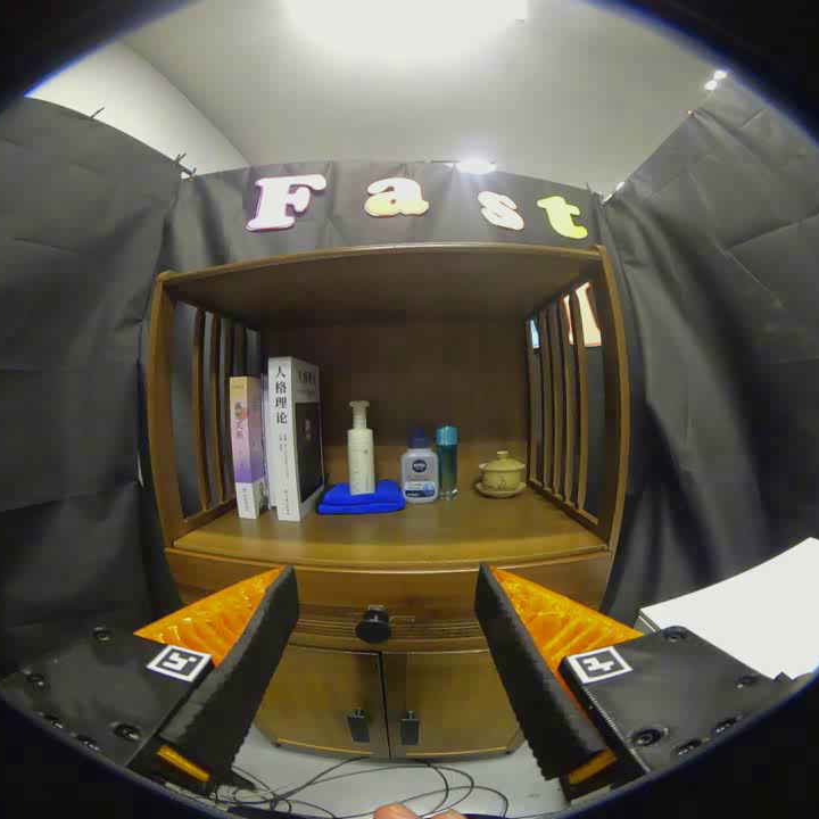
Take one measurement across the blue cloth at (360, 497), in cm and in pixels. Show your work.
Actual span ≈ 12.6 cm
Edge pixels: (319, 502), (400, 494)
Span in pixels = √((400 - 319)² + (502 - 494)²) = 81 px
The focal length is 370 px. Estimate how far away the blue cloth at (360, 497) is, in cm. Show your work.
Depth = focal length · actual span / span in pixels = 370 · 12.6 / 81 = 57.6 cm
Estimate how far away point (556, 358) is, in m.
0.54
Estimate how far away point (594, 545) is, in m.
0.36
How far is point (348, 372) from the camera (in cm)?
71.5
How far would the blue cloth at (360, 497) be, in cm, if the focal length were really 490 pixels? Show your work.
Depth = focal length · actual span / span in pixels = 490 · 12.6 / 81 = 76.2 cm
